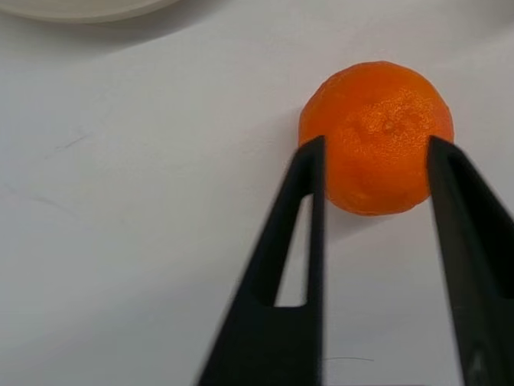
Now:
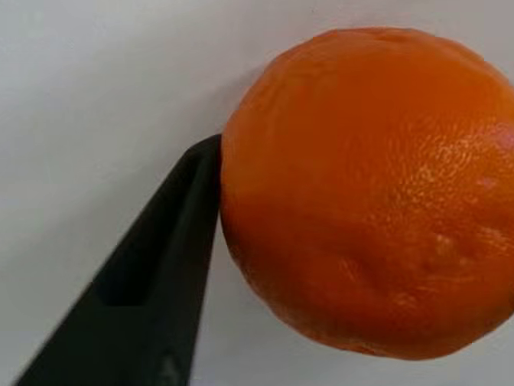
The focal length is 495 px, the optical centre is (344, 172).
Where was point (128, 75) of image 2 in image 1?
[264, 97]
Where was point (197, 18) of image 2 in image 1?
[301, 74]
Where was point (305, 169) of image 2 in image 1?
[355, 95]
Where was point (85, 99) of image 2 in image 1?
[241, 106]
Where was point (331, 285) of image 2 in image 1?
[363, 138]
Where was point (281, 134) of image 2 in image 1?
[346, 88]
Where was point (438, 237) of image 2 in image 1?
[406, 120]
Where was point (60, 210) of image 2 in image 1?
[215, 163]
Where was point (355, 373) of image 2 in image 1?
[367, 303]
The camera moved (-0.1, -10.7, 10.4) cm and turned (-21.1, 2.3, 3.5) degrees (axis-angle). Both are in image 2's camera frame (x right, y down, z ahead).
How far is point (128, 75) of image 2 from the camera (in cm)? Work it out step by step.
Same point in image 1: (264, 97)
Lens distortion: small
Without the rotation = (264, 97) rotated by (21.1, -2.3, -3.5) degrees = (220, -105)
Disparity in y = -105 - 75 = -180 px
Pixels from centre = -105 - 172 = -277 px
Depth = (focal length × move down - pixels from centre × move ahead) / disparity = (495 × (-10.7) - (-277) × 10.4) / (-180) = (-5296.5 - (-2880.8)) / (-180) = -2415.7 / (-180) = 13.4 cm
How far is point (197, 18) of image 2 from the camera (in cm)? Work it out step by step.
Same point in image 1: (301, 74)
Lens distortion: small
Without the rotation = (301, 74) rotated by (21.1, -2.3, -3.5) degrees = (259, -138)
Disparity in y = -138 - 18 = -156 px
Pixels from centre = -138 - 172 = -310 px
Depth = (focal length × move down - pixels from centre × move ahead) / disparity = (495 × (-10.7) - (-310) × 10.4) / (-156) = (-5296.5 - (-3224)) / (-156) = -2072.5 / (-156) = 13.3 cm
